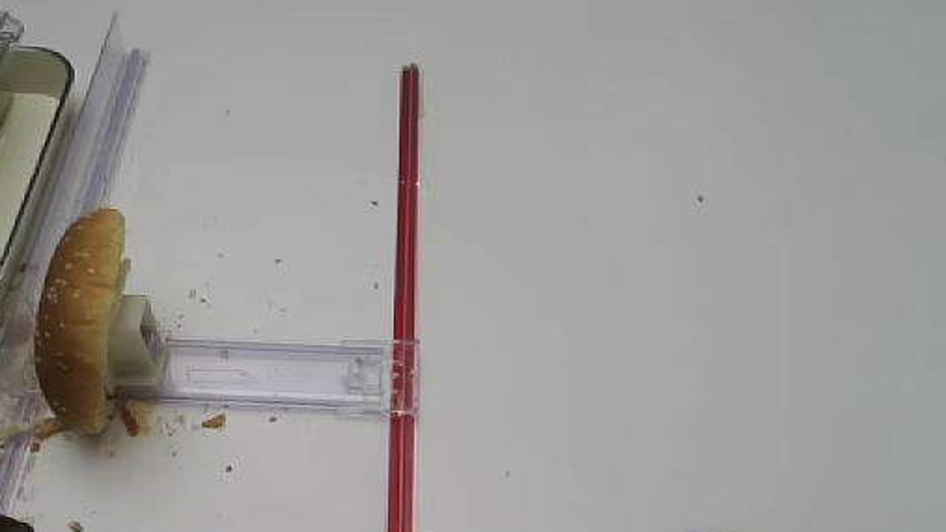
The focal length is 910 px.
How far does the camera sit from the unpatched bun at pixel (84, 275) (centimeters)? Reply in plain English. It's about 34.3 cm away.
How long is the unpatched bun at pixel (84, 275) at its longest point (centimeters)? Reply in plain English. That's around 8.6 cm.
